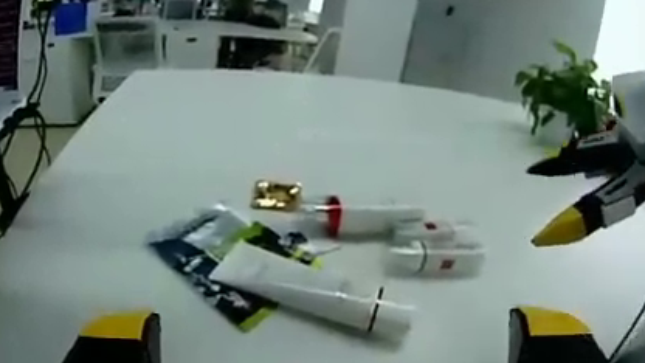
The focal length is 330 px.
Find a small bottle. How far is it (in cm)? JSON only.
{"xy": [439, 255], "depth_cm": 34.4}
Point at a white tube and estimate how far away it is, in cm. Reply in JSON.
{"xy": [312, 292], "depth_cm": 27.6}
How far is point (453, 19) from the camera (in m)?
3.206
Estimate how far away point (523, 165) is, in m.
0.731
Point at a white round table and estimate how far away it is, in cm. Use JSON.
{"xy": [296, 126], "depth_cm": 69.1}
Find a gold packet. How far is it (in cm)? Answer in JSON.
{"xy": [276, 196], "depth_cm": 44.4}
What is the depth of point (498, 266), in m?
0.375
